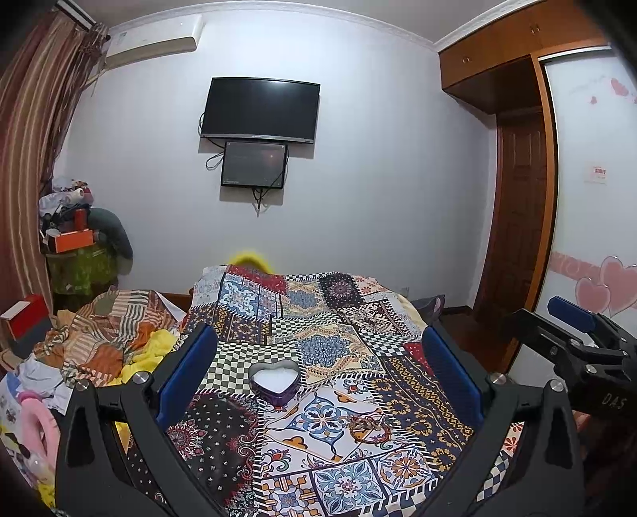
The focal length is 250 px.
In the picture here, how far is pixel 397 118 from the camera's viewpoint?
61.26 inches

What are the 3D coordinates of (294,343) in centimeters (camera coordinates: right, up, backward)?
(-6.1, -21.3, -57.1)

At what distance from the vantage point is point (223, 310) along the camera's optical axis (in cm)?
64.5

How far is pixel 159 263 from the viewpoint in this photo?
1.46 metres

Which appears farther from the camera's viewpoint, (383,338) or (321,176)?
(321,176)

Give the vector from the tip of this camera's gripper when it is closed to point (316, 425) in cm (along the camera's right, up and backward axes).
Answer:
(-0.4, -21.1, -16.4)

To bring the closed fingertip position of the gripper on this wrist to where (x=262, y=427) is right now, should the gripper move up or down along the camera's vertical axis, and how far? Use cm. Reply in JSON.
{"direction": "down", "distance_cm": 23.3}

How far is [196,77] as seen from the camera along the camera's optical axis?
1.19 meters

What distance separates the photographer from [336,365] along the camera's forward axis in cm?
47.6

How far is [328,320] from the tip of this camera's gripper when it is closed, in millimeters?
578

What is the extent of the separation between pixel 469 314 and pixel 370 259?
1.28 meters

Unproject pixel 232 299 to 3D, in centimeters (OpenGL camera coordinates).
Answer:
(-26.7, -13.1, -71.0)

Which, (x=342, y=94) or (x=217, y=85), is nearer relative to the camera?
(x=217, y=85)

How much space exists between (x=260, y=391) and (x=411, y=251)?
1.71 m

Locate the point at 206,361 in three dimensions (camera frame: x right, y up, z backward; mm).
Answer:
(-51, -48, -96)

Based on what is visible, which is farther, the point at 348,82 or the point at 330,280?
the point at 348,82

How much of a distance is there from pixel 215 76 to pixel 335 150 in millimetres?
1011

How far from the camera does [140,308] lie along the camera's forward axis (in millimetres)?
859

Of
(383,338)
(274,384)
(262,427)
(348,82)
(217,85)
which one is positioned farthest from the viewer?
(348,82)

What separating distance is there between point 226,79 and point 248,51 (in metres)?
0.31

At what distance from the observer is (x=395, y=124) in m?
1.57

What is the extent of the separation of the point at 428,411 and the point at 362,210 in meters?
1.50

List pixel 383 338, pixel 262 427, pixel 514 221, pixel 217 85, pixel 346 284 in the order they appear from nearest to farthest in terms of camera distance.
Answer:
pixel 262 427, pixel 383 338, pixel 346 284, pixel 217 85, pixel 514 221

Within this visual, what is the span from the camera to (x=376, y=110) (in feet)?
4.96

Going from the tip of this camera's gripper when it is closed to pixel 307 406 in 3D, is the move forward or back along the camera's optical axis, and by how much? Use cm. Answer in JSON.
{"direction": "forward", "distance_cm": 21.1}

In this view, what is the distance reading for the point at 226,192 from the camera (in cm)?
145.8

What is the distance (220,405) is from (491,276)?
7.544ft
